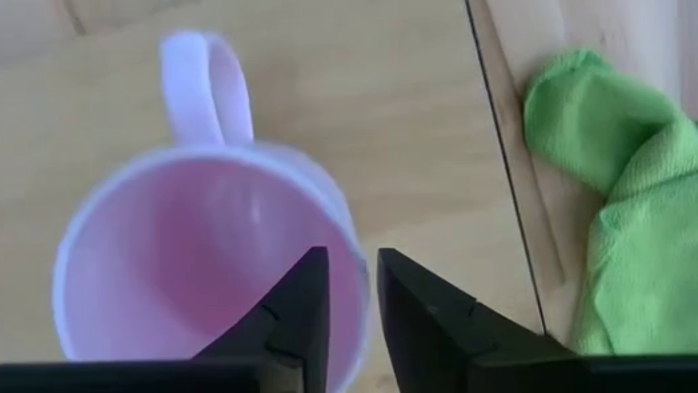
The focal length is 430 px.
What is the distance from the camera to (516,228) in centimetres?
21.0

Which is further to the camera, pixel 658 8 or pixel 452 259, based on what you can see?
pixel 658 8

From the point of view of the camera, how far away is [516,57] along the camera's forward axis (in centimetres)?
23.9

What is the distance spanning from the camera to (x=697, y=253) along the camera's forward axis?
23.9cm

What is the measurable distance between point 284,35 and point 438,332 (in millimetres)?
158

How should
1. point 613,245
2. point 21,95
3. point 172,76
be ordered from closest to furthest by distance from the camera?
point 172,76 → point 21,95 → point 613,245

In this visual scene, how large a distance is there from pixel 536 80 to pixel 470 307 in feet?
0.635

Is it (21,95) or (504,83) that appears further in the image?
(504,83)

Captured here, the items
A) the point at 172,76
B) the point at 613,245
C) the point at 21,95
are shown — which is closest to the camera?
the point at 172,76

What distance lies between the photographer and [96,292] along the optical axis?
11.7 cm

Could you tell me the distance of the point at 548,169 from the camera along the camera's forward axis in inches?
9.82

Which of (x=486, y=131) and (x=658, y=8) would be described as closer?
(x=486, y=131)

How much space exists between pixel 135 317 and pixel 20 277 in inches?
4.80

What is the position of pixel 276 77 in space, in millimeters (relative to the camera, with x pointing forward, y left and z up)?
(193, 33, 53)

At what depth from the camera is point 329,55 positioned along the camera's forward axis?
0.634ft

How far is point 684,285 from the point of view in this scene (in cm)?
24.7

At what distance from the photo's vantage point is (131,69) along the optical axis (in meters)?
0.189

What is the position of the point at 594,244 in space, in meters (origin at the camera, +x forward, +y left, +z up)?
(0.234, -0.128, -0.025)

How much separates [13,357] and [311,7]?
0.226m

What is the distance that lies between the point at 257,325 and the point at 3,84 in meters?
0.204

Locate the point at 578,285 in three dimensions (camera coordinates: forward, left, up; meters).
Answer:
(0.261, -0.134, -0.052)

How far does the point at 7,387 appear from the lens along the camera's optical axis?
0.032 meters

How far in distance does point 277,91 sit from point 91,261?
4.36 inches
